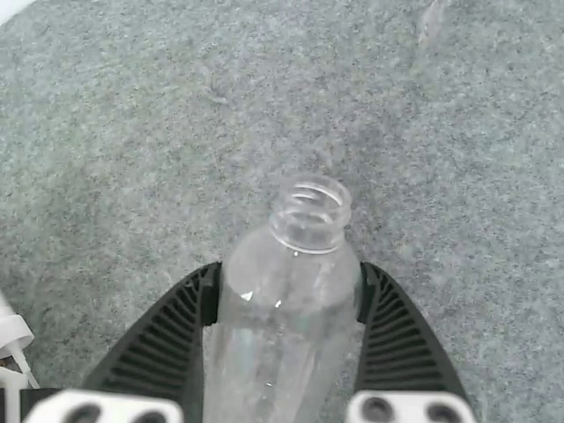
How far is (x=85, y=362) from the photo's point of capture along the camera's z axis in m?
0.252

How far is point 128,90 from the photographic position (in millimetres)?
333

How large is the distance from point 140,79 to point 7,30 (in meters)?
0.173

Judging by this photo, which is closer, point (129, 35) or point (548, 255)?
point (548, 255)

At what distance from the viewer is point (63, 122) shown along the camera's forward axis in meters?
0.332

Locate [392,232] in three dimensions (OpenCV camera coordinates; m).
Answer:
(0.066, 0.013, 0.255)

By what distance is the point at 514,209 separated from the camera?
0.817 ft

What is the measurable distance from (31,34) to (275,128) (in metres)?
0.273

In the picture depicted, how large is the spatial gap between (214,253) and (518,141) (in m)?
0.216

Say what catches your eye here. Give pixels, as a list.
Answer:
- uncapped bottle [309,216]

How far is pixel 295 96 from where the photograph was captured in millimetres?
305

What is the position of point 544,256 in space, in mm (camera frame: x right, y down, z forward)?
(150, 26, 236)

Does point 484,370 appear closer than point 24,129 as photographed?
Yes

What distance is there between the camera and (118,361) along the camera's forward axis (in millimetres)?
86

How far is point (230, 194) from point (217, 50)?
13.5cm

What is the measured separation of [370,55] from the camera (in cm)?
30.9

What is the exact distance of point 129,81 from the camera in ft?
1.104
